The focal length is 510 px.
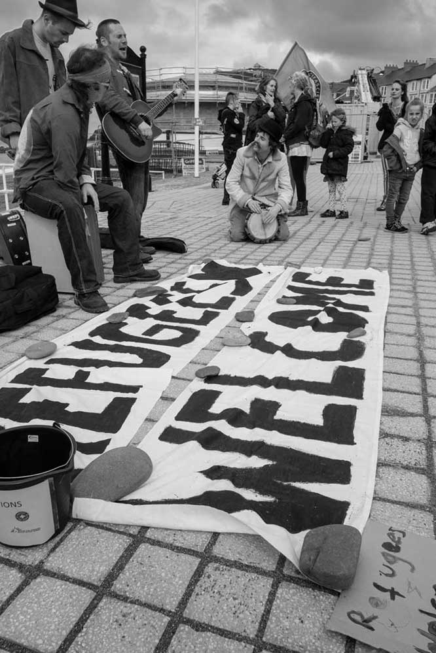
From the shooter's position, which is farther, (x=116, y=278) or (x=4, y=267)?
(x=116, y=278)

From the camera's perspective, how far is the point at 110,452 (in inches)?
82.0

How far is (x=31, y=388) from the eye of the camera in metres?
2.78

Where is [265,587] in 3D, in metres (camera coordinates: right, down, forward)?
(0.15, 0.82, 1.59)

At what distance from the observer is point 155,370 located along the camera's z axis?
301 centimetres

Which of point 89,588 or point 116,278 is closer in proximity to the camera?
point 89,588

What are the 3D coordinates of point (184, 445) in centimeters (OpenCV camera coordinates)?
(-15, 53, 227)

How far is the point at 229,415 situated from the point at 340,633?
1202 mm

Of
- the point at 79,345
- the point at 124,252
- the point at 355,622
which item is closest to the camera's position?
the point at 355,622

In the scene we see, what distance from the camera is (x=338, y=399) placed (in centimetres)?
268

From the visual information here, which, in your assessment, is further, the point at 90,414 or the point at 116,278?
the point at 116,278

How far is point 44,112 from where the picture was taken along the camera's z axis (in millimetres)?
4000

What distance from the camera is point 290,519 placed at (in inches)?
71.9

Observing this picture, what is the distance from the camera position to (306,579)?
1.62m

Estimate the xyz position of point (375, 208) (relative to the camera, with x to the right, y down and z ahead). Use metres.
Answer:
(2.99, -2.24, 9.62)

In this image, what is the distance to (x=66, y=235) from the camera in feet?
13.3

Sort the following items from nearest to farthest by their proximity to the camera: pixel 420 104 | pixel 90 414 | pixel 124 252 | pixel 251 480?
pixel 251 480 → pixel 90 414 → pixel 124 252 → pixel 420 104

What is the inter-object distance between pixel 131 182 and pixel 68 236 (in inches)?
72.7

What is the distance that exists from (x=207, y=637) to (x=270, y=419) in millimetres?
1187

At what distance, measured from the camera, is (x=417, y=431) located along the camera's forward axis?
2426 millimetres

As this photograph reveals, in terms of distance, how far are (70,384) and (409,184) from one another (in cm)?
592

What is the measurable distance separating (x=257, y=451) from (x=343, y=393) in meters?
0.73

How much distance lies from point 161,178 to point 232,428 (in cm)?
1479
